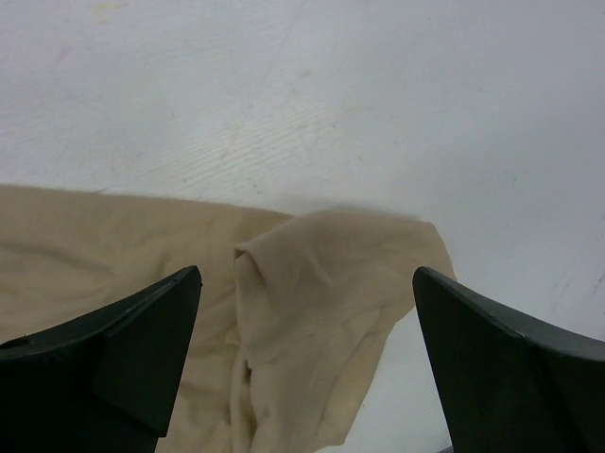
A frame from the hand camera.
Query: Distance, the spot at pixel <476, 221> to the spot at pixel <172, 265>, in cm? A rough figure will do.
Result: 22 cm
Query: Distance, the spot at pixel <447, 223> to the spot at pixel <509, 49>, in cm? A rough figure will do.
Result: 13 cm
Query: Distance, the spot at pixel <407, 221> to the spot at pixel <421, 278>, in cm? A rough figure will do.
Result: 11 cm
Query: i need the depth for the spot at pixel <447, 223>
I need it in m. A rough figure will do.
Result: Estimated at 0.27 m.
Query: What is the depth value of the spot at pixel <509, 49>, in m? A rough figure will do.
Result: I'd estimate 0.26 m.
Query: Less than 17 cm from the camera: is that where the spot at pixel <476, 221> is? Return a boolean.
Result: False
